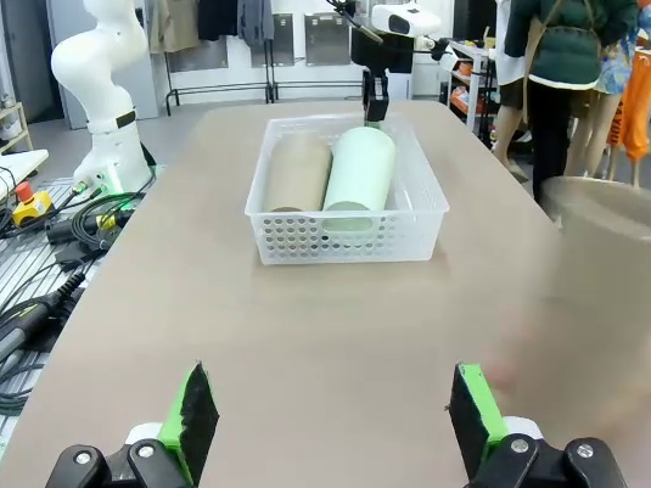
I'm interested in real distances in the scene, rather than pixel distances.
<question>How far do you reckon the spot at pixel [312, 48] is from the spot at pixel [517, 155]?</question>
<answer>approx 7ft</answer>
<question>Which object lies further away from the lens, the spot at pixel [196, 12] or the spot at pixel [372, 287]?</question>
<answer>Looks like the spot at pixel [196, 12].</answer>
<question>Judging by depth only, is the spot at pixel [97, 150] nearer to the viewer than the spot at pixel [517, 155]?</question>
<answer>yes</answer>
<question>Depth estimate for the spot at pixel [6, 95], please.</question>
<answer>The camera is 9ft from the spot at pixel [6, 95].</answer>
